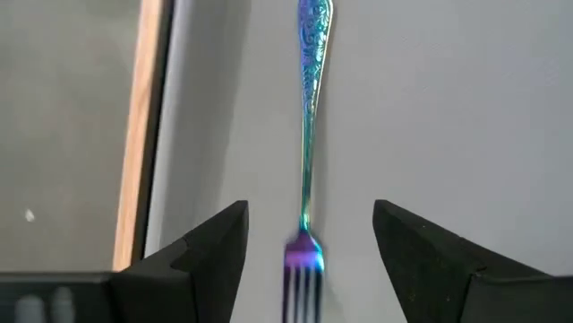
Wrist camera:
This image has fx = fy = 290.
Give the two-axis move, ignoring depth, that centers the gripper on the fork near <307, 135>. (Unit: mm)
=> 0 mm to the left; 18 mm up
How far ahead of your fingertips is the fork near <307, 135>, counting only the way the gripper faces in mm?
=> 49 mm
